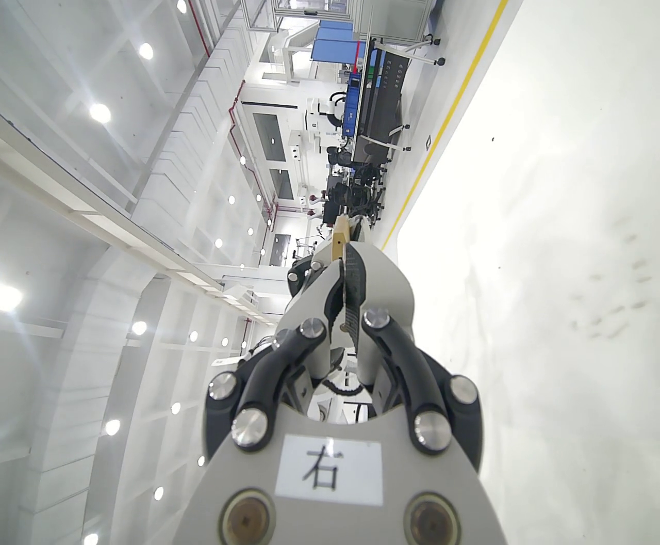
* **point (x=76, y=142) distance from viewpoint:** 312.7cm
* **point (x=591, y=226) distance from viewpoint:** 17.1cm
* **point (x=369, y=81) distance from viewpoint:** 264.7cm
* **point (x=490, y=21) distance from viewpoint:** 149.0cm
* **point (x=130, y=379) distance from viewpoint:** 382.1cm
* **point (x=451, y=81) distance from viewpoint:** 203.5cm
